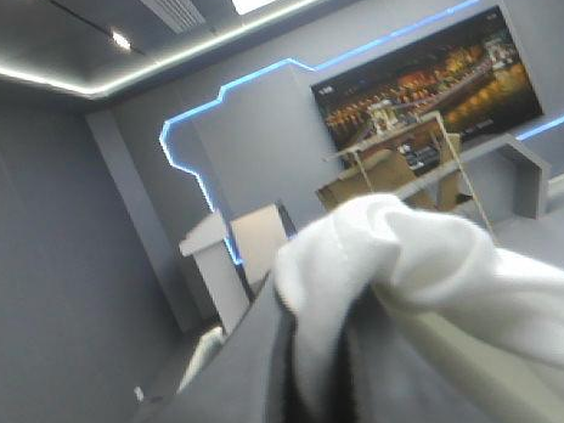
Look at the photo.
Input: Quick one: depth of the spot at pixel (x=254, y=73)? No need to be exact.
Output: 663 cm.
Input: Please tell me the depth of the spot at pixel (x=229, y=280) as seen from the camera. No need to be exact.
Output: 593 cm.
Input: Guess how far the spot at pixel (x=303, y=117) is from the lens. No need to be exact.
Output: 644 cm.
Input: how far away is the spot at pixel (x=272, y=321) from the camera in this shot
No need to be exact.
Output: 9 cm.
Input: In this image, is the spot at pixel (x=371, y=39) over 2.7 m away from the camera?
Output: Yes.
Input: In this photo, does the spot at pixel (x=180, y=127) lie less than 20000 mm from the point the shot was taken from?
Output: Yes.
